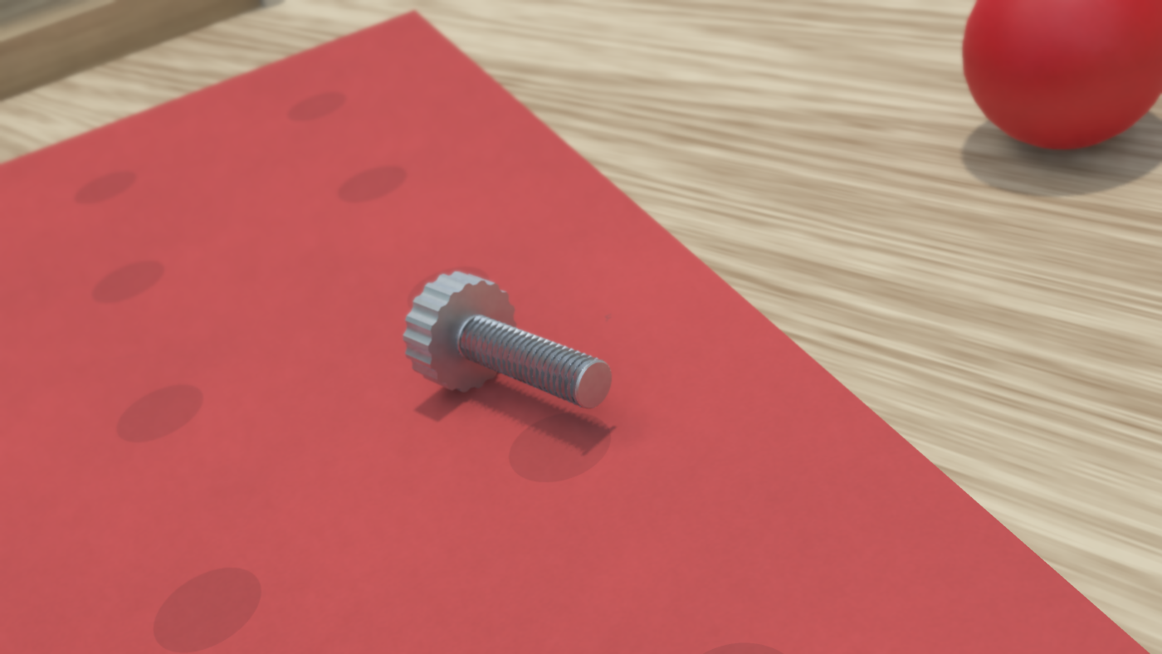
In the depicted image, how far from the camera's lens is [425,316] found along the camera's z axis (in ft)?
0.68

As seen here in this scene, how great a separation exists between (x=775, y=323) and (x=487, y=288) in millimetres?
48

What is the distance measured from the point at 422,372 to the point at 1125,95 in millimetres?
128

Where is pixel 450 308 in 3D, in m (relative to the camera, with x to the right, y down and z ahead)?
(-0.021, -0.003, 0.208)

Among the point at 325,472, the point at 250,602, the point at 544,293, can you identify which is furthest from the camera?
the point at 544,293

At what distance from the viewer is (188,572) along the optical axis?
7.70 inches

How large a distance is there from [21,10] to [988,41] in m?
0.33

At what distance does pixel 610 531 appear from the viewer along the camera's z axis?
18.2 cm

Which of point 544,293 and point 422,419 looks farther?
point 544,293

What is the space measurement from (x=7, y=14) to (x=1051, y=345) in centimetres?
36.1

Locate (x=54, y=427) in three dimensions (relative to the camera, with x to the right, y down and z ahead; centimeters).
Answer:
(-9.8, 1.9, 23.9)

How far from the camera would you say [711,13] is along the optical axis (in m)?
0.33

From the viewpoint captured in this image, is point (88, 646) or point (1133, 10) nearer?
point (88, 646)

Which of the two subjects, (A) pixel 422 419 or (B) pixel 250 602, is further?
(A) pixel 422 419

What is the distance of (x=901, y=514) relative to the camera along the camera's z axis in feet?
0.56

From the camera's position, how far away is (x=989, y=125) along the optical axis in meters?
0.25

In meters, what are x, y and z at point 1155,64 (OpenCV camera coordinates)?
(0.097, -0.044, 0.218)

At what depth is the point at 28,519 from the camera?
8.52 inches

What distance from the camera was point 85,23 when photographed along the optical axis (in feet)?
1.33

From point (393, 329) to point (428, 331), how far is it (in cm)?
3.4

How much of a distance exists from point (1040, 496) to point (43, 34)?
0.34m

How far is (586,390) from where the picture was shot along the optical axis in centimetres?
19.3

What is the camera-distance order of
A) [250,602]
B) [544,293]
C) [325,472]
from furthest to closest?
[544,293] → [325,472] → [250,602]
